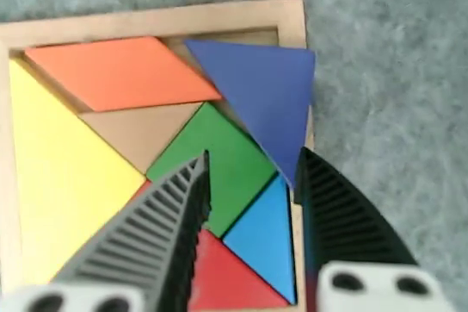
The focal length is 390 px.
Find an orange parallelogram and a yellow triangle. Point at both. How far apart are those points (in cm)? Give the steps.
Orange parallelogram: pixel (119, 71), depth ≈ 14.2 cm
Yellow triangle: pixel (54, 165), depth ≈ 14.2 cm
Difference in the image plane ≈ 4.2 cm
Depth difference = 14.2 - 14.2 = 0.0 cm
Distance = √(difference in the image plane² + depth difference²) = √(4.2² + 0.0²) = 4.2 cm
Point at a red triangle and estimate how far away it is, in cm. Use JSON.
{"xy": [222, 273], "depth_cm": 14.0}
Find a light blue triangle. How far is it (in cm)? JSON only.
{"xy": [265, 230], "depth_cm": 13.9}
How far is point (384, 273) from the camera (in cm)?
7.6
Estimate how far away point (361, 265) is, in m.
0.08
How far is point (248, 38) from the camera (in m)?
0.14
